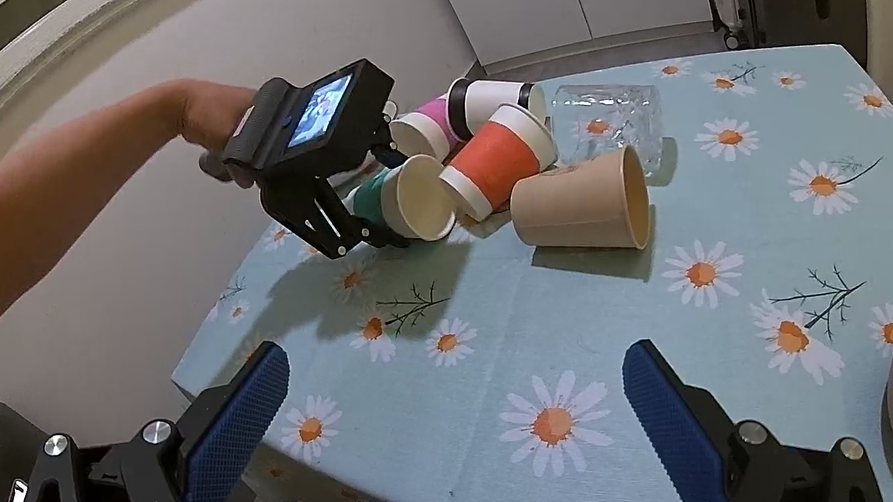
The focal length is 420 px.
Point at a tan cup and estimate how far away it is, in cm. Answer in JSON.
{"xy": [594, 202], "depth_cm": 24.6}
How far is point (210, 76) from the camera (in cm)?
73.0
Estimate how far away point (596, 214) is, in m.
0.25
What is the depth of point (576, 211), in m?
0.26
